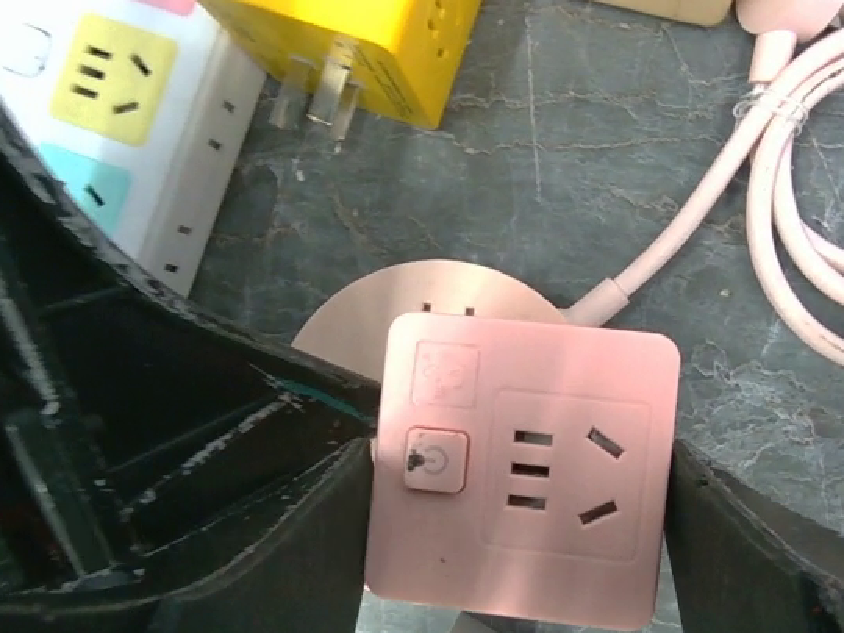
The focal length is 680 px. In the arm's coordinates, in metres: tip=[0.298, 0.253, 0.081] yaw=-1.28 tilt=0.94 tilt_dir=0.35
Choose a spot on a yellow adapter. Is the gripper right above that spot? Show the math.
Yellow adapter: pixel (369, 53)
Going straight down, the gripper lands at: (517, 453)
Gap right in the picture: about -0.040 m
Gap up in the picture: about 0.103 m
Picture right, in the arm's axes = (cos(yaw), sin(yaw)) = (cos(-1.28), sin(-1.28)) = (0.287, -0.958)
Picture up, in the arm's axes = (-sin(yaw), cos(yaw)) = (0.958, 0.287)
Move = gap right * picture right + gap up * picture up = -0.040 * (0.287, -0.958) + 0.103 * (0.958, 0.287) = (0.087, 0.068) m
Target = tip + move = (0.298, 0.253) + (0.087, 0.068) = (0.385, 0.321) m
Distance to move = sqrt(0.087^2 + 0.068^2) = 0.110 m
Lined up (within 0.02 m)? 0.110 >= 0.02, so no
